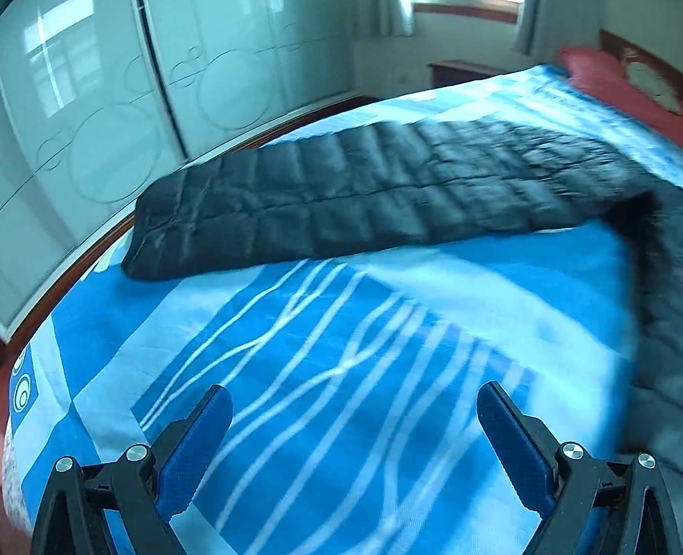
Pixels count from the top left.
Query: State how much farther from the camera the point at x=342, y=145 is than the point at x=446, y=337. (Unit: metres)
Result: The point at x=342, y=145 is farther by 0.121 meters.
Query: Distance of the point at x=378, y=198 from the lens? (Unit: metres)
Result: That's 0.212 meters.
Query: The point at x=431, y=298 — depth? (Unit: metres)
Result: 0.163 meters from the camera.
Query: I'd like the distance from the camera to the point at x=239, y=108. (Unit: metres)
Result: The depth is 1.489 meters.
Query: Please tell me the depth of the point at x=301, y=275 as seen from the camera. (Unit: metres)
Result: The point at x=301, y=275 sits about 0.190 meters away.
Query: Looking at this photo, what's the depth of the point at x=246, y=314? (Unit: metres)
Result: Roughly 0.175 meters.
